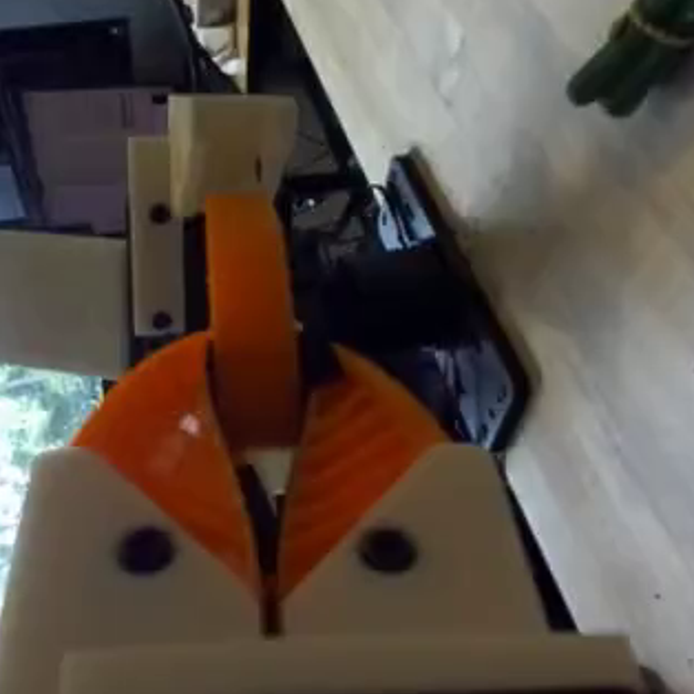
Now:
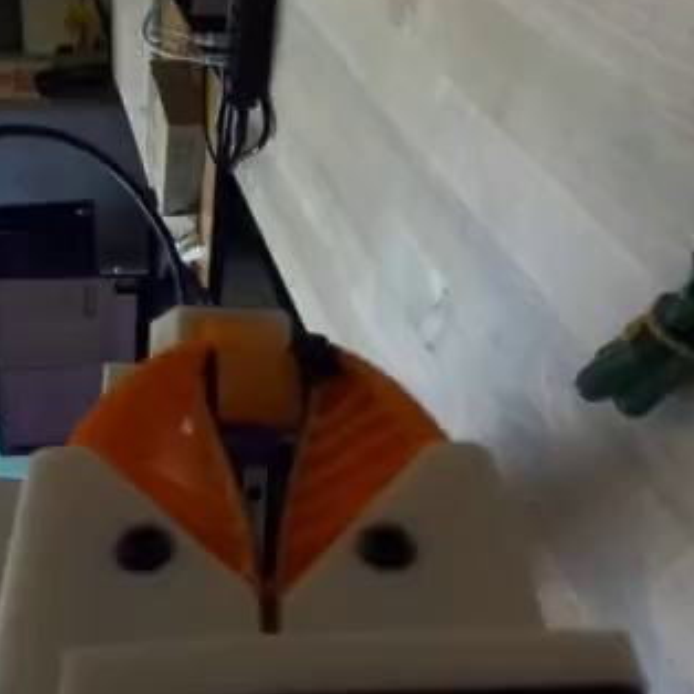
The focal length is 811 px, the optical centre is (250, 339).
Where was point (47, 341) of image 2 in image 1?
[89, 154]
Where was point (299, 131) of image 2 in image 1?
out of view
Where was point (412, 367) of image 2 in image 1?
[431, 126]
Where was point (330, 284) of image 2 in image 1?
[357, 58]
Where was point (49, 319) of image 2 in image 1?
[90, 131]
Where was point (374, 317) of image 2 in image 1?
[397, 83]
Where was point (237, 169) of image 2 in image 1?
out of view
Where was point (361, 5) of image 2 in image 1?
out of view
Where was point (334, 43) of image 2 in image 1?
out of view
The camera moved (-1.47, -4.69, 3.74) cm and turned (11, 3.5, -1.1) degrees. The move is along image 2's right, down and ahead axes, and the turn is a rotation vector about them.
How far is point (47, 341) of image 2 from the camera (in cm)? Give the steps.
Match in image 1: (89, 154)
Lens distortion: small
Without the rotation = (89, 154) rotated by (-11, -3.5, 1.1) degrees = (44, 308)
Disparity in y = 308 − 341 = -33 px
Pixels from centre = 308 − 339 = -31 px
Depth = (focal length × move down − pixels from centre × move ahead) ÷ disparity = (811 × (-4.69) − (-31) × 3.74) ÷ (-33) = (-3803.59 − (-115.94)) ÷ (-33) = -3687.65 ÷ (-33) = 111.7 cm
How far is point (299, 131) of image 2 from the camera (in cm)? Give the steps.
Match in image 1: out of view, so can't triangulate
Estimated depth ≈ 62.9 cm
